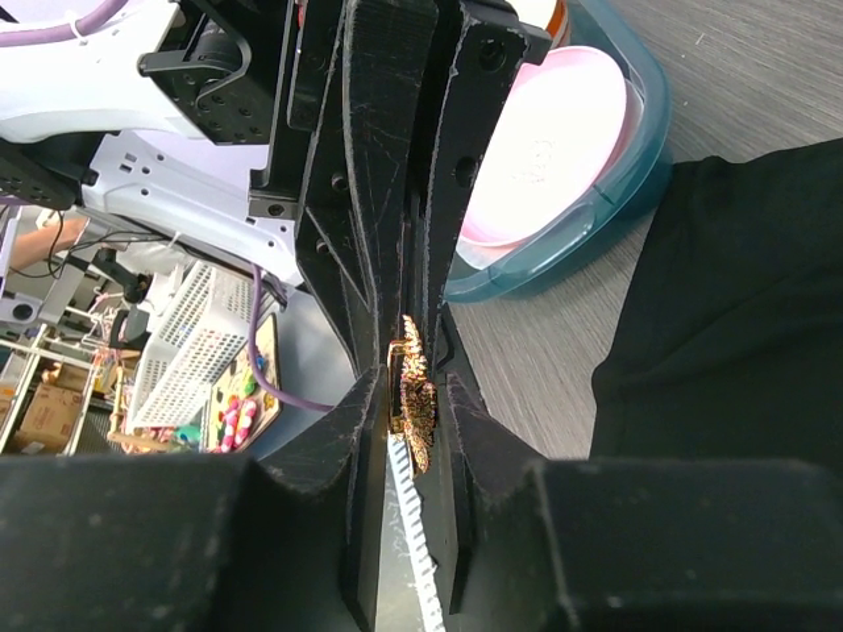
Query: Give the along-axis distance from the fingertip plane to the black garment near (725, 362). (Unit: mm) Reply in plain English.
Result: Something like 98 mm.
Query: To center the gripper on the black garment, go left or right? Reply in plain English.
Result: Hmm, right.
